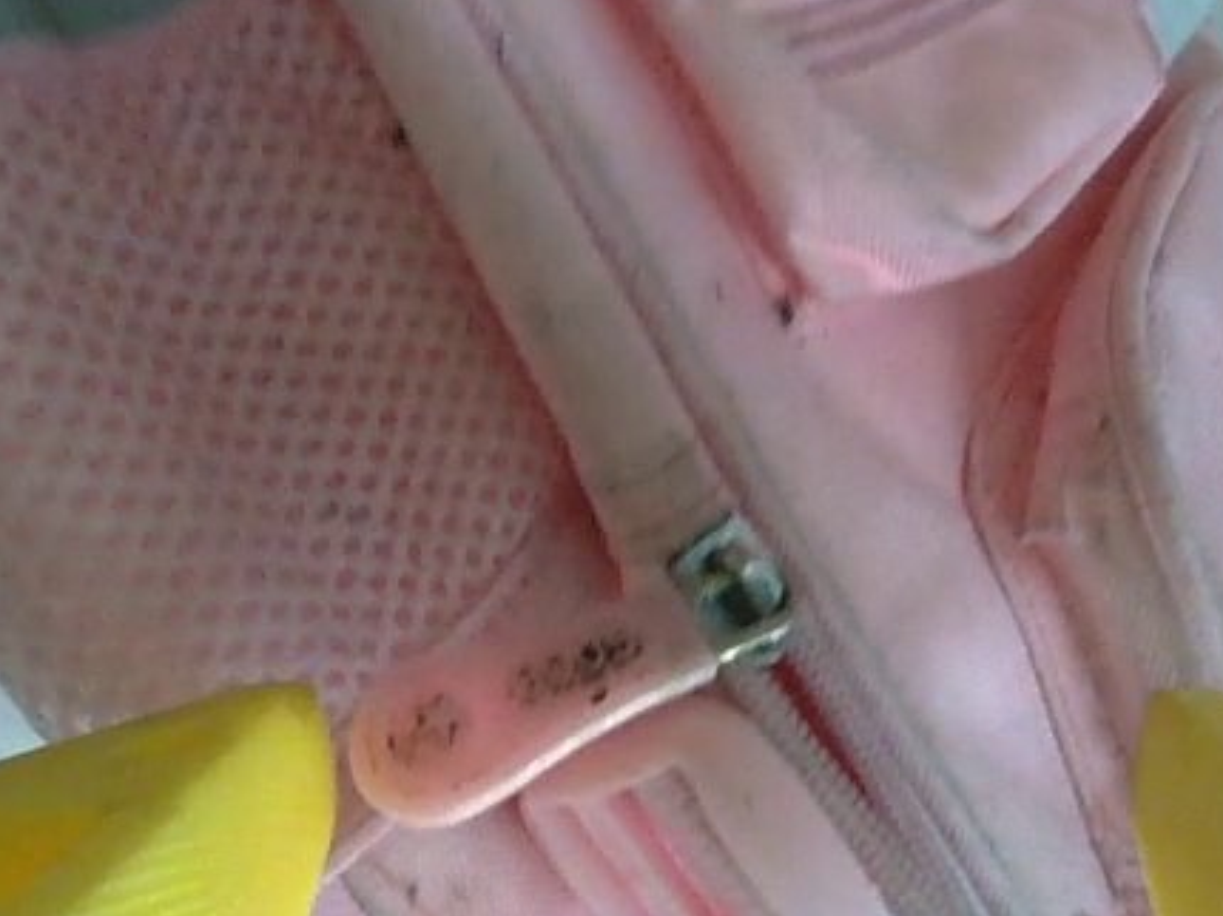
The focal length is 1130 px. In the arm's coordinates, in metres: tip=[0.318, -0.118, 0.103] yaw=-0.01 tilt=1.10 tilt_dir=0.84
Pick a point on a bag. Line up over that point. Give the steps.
Bag: at (396, 325)
Going straight down, the gripper lands at: (634, 738)
Gap right in the picture ≈ -0.019 m
Gap up in the picture ≈ 0.036 m
Picture right, in the arm's axes = (cos(yaw), sin(yaw)) = (cos(-0.01), sin(-0.01)) = (1.000, -0.010)
Picture up, in the arm's axes = (-sin(yaw), cos(yaw)) = (0.010, 1.000)
Move = gap right * picture right + gap up * picture up = -0.019 * (1.000, -0.010) + 0.036 * (0.010, 1.000) = (-0.019, 0.036) m
Target = tip + move = (0.318, -0.118) + (-0.019, 0.036) = (0.299, -0.082) m
Length of the move = sqrt((-0.019)^2 + 0.036^2) = 0.041 m
Lined up before moving (within 0.02 m)? 0.041 >= 0.02, so no
